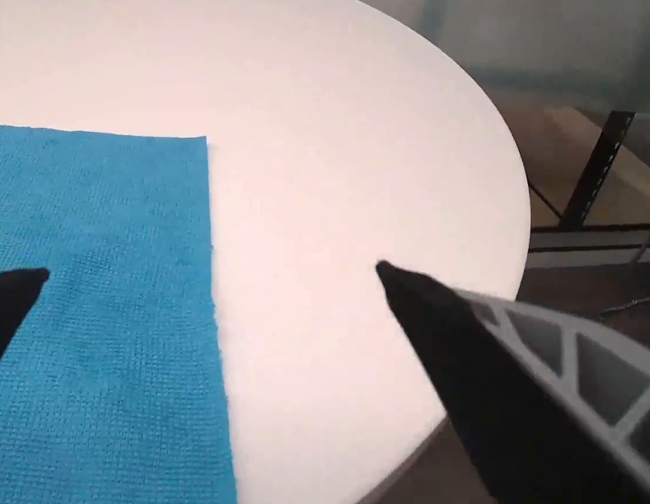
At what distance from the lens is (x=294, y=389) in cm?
21.9

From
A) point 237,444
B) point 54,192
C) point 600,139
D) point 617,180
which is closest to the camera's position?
point 237,444

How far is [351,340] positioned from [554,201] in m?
1.54

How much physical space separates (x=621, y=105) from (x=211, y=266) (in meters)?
1.38

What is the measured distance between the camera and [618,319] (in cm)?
150.5

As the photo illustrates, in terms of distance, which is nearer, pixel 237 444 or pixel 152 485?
pixel 152 485

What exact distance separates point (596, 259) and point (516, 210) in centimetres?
146.2

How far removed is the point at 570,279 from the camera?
158.6 cm

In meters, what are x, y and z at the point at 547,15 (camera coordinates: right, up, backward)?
(0.472, 0.470, -1.151)

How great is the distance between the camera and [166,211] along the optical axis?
0.28 metres

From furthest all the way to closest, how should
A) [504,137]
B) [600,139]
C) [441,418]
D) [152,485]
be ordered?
[600,139] > [504,137] > [441,418] > [152,485]

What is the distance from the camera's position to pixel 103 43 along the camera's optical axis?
0.42 m

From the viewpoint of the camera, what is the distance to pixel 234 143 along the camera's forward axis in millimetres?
343

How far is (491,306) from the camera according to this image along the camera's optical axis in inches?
3.77

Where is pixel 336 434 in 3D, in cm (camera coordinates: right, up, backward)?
(0.5, -6.3, -21.0)

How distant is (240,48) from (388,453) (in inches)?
14.28

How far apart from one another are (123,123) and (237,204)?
0.331ft

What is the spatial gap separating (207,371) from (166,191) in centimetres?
11.1

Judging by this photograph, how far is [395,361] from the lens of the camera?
24.1cm

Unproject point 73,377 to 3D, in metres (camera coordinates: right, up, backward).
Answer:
(-0.086, -0.046, -0.194)

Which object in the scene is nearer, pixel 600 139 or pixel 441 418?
pixel 441 418

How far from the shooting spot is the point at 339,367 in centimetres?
23.2

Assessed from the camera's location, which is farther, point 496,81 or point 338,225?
point 496,81
